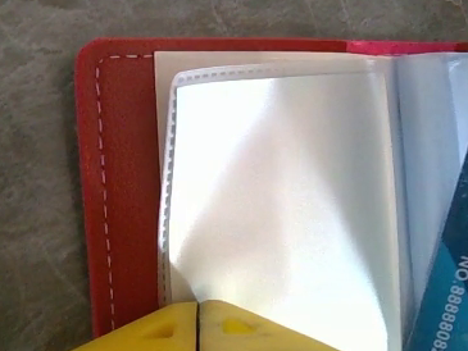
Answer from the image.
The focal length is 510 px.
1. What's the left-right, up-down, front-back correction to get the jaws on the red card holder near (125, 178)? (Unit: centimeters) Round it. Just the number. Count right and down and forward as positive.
[-1, -3, 1]
